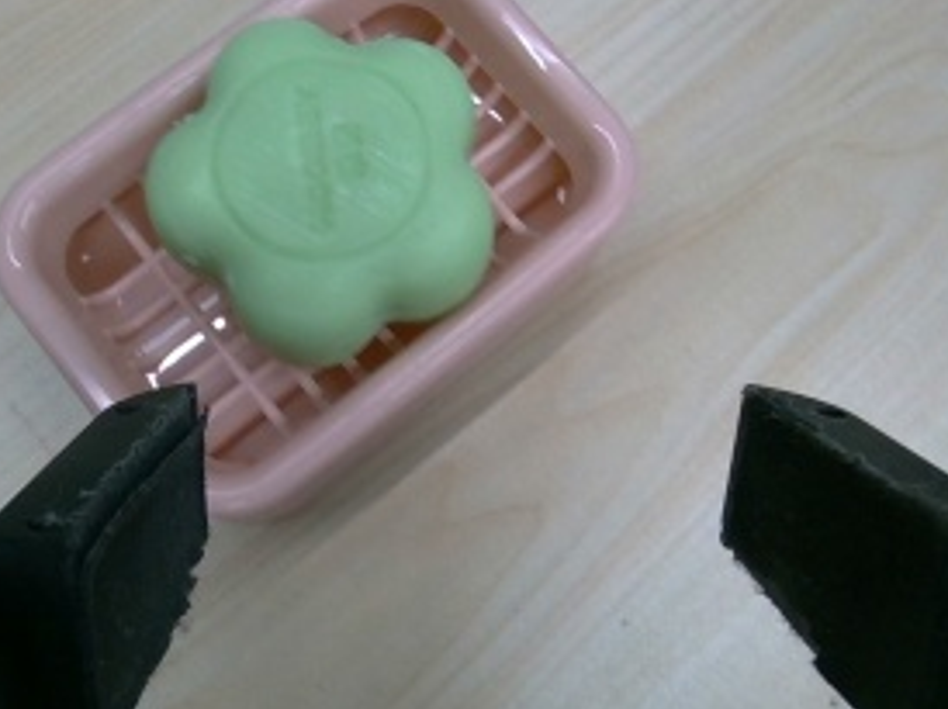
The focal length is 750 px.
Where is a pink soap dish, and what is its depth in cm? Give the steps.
Location: (133, 326)
Edge pixels: (88, 399), (540, 34)
Size in the image = sqrt((540 - 88)**2 + (399 - 34)**2) = 581 px
Real size ~ 12.2 cm
Distance = focal length * real size / size in the image = 750 * 12.2 / 581 = 15.7 cm
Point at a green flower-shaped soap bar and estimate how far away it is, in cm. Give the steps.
Location: (316, 191)
Edge pixels: (220, 62), (454, 306)
Size in the image = sqrt((454 - 220)**2 + (306 - 62)**2) = 338 px
Real size ~ 6.3 cm
Distance = focal length * real size / size in the image = 750 * 6.3 / 338 = 14.0 cm
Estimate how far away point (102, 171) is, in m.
0.158
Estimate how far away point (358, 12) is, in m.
0.167
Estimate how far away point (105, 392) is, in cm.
14.7
